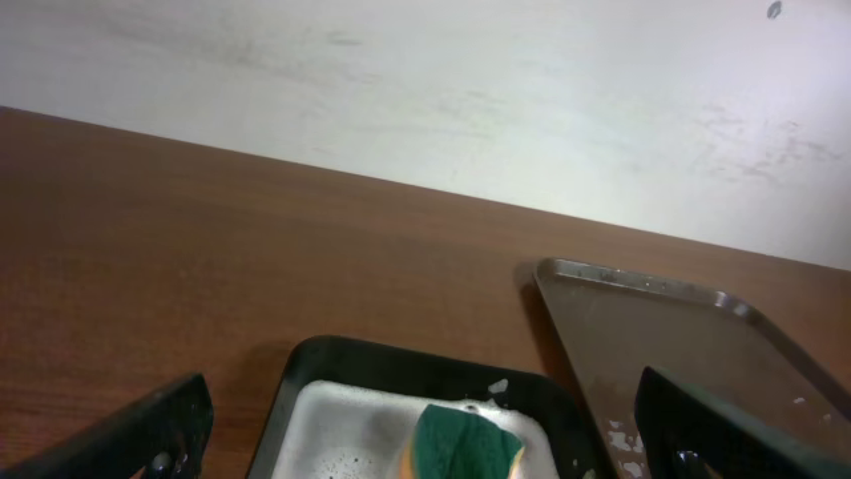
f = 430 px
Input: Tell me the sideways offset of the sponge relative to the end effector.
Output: 0.018 meters to the right.
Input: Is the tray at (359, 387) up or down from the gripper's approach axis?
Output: Down.
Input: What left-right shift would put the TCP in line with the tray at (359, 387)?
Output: 0.046 meters to the left.
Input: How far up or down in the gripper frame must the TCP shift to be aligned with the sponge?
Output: 0.138 meters down.
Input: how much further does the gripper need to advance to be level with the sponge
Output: 0.095 meters.
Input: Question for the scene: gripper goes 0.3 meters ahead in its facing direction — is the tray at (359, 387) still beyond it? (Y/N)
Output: N.
